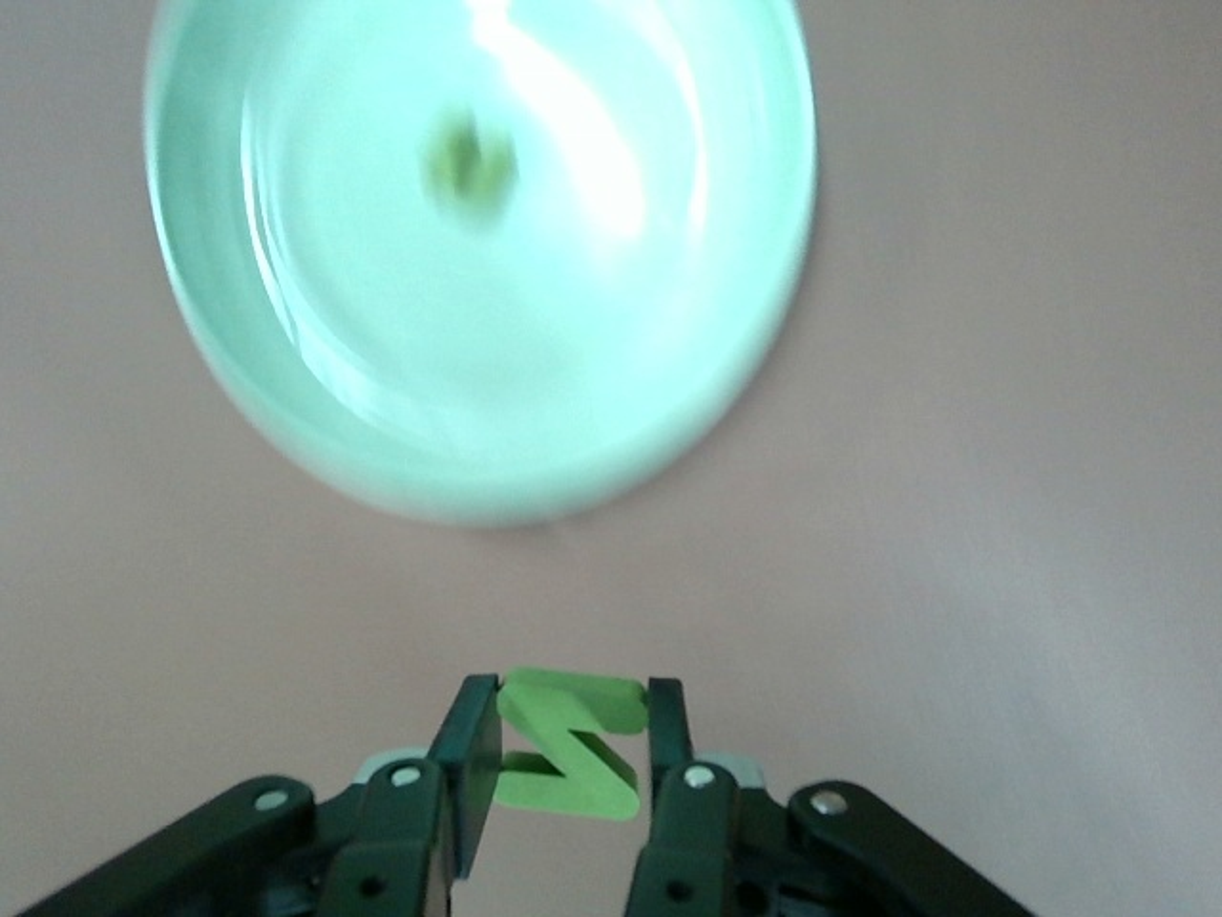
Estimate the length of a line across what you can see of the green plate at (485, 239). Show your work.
Real size ≈ 19.2 cm
Edge pixels: (167, 261), (800, 261)
Size in the image = 800 − 167 = 633 px
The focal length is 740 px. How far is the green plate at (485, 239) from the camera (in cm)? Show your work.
Distance from the camera = focal length × real size ÷ size in the image = 740 × 19.2 ÷ 633 = 22.4 cm
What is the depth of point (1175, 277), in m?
0.213
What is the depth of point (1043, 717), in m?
0.238
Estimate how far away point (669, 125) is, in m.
0.217
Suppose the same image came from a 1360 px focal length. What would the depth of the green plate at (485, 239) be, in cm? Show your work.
Distance from the camera = focal length × real size ÷ size in the image = 1360 × 19.2 ÷ 633 = 41.3 cm
